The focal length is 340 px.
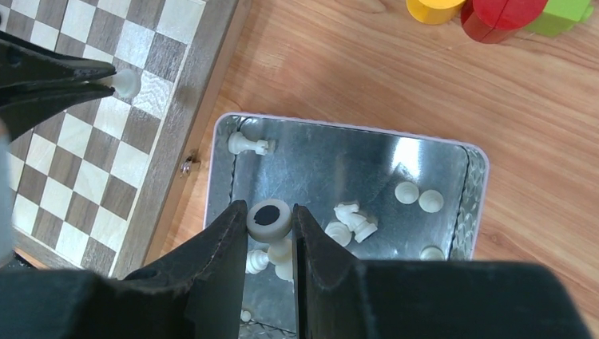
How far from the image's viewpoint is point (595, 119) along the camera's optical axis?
22.5cm

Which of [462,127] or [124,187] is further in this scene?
[124,187]

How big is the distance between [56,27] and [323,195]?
0.871 feet

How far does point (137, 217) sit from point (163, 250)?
44 millimetres

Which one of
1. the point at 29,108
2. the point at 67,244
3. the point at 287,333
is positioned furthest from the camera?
the point at 67,244

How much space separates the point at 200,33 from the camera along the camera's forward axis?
25.1cm

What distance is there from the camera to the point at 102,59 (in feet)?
0.891

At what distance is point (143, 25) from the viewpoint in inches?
10.28

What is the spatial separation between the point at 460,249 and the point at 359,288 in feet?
0.726

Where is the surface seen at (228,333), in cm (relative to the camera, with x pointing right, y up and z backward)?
(-2.1, -4.7, -9.8)

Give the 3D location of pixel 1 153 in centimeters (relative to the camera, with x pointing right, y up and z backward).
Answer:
(-6.7, 0.4, -7.3)

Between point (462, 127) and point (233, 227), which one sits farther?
point (462, 127)

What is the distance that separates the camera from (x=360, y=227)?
24.7 centimetres

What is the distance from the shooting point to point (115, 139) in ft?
0.907

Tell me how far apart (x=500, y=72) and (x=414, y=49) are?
58 mm

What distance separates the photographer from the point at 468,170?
0.235 meters

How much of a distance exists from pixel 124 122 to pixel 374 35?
0.679ft

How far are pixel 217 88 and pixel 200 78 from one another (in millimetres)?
21

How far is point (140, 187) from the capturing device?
275 mm

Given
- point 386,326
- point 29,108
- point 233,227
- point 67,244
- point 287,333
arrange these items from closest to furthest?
point 386,326 → point 233,227 → point 29,108 → point 287,333 → point 67,244

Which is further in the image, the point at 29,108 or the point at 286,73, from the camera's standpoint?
the point at 286,73

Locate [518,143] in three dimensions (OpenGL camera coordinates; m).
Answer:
(0.147, 0.018, -0.236)

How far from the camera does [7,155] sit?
2.93 inches
